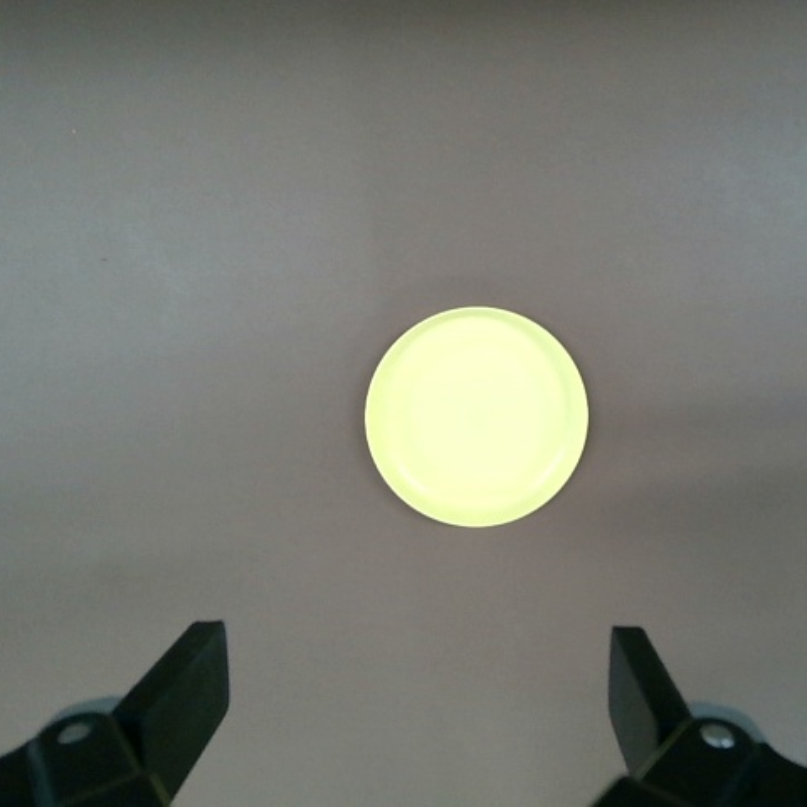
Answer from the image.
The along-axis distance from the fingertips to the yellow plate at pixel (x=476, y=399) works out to 15.3in.
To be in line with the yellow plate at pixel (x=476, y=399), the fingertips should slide 0.8in to the right.
